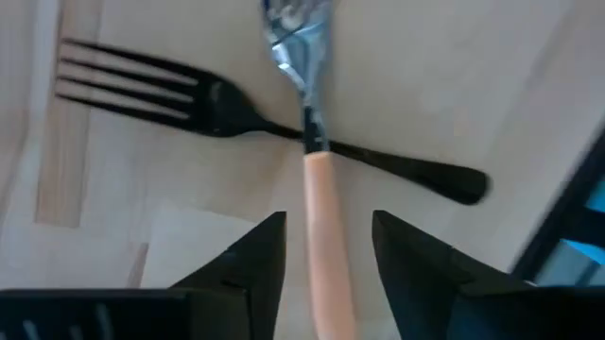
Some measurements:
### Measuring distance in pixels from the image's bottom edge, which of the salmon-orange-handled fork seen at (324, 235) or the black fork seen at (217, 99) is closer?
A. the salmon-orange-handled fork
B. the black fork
A

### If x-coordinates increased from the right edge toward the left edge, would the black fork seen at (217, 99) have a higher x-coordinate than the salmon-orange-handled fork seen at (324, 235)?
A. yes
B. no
A

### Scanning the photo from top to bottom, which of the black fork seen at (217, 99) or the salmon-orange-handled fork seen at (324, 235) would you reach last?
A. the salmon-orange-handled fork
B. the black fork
A

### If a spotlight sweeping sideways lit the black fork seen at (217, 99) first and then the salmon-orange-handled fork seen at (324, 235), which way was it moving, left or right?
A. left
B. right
B

